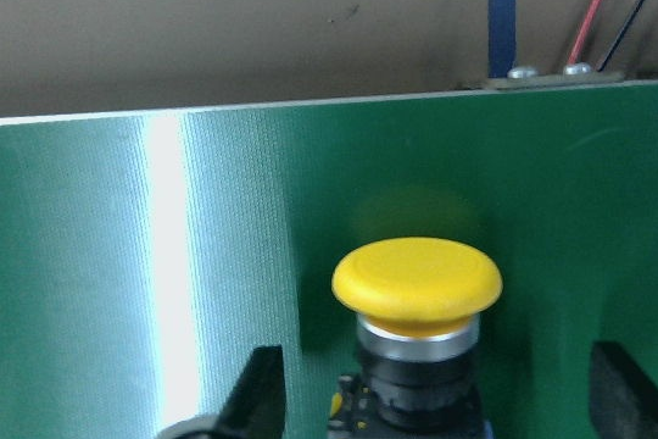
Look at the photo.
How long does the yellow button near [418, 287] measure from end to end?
4.1 centimetres

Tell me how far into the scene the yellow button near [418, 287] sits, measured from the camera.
13.0 centimetres

